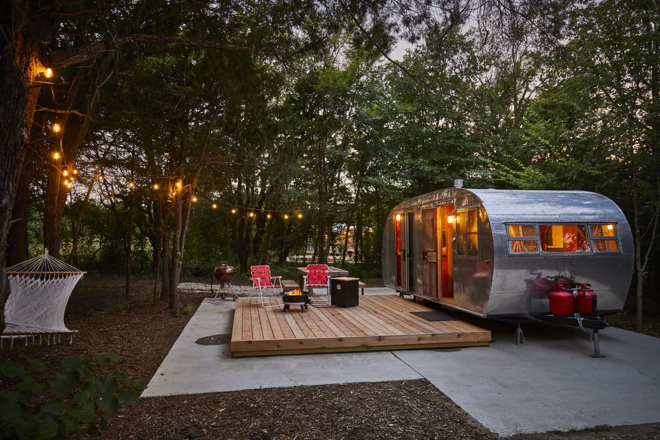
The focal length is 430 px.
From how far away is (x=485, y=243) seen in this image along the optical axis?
620 cm

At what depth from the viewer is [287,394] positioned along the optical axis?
404cm

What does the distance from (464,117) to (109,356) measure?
12.7 metres

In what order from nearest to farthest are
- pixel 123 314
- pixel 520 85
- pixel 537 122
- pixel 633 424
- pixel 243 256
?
pixel 633 424 → pixel 520 85 → pixel 123 314 → pixel 537 122 → pixel 243 256

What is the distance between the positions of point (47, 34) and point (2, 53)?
0.51 metres

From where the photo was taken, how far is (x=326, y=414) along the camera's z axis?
358cm

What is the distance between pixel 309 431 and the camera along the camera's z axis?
3.26 m

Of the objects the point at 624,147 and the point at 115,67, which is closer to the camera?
the point at 115,67

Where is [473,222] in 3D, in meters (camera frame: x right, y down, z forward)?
(2.19, 0.03, 6.63)

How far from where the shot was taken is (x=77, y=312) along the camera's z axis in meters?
8.41

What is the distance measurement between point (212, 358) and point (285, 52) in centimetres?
383

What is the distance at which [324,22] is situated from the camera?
5.07 m

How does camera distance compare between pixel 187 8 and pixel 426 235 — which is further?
pixel 426 235

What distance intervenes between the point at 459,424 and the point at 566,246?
397cm

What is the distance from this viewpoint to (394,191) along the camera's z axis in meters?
14.1

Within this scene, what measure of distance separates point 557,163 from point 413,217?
309 cm

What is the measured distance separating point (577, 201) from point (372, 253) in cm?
1240

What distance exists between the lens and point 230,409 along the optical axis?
12.0ft

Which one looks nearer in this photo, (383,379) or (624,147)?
(383,379)

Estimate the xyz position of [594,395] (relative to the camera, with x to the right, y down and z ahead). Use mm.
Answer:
(2483, 1643, 4078)

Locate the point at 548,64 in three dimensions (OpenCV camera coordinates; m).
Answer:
(2.42, -1.72, 4.82)

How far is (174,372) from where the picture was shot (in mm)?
4719

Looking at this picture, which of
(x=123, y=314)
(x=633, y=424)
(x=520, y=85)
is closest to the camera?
(x=633, y=424)
